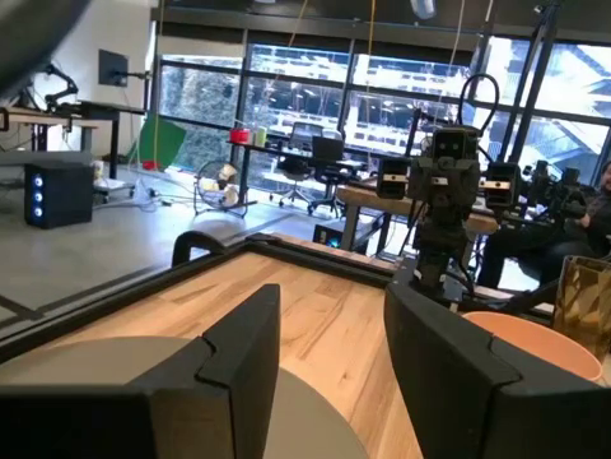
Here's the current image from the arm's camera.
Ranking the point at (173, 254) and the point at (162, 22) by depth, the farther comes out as the point at (162, 22).
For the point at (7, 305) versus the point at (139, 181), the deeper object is the point at (139, 181).
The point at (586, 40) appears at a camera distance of 13 feet.
